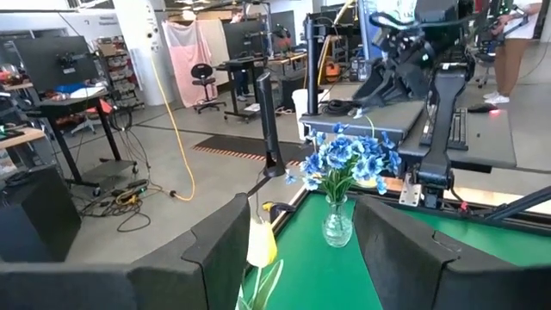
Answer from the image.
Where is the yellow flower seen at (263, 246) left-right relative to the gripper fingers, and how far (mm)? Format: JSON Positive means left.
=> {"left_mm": 27}
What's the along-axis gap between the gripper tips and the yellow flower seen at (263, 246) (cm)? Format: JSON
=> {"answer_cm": 15.8}
